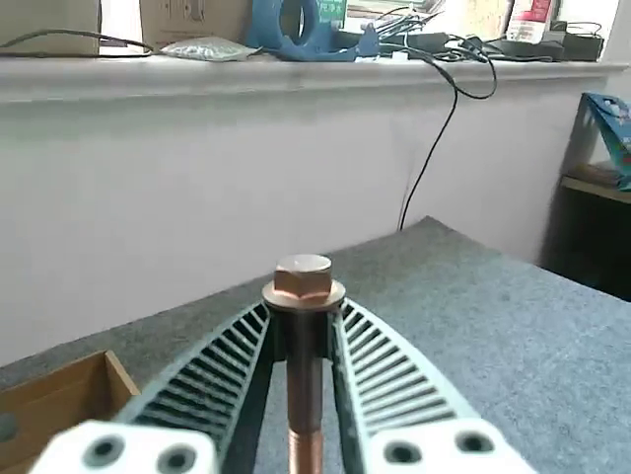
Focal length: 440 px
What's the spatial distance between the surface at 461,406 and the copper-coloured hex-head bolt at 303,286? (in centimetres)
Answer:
roughly 4.7 centimetres
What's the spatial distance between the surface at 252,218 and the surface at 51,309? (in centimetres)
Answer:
roughly 21.7 centimetres
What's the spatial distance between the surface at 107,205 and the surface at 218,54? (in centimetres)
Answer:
roughly 16.7 centimetres
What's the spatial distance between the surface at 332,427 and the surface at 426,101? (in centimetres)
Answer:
roughly 48.5 centimetres
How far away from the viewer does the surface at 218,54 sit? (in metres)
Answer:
roughly 0.399 metres
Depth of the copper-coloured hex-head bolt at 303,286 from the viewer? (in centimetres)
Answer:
roughly 11.3 centimetres
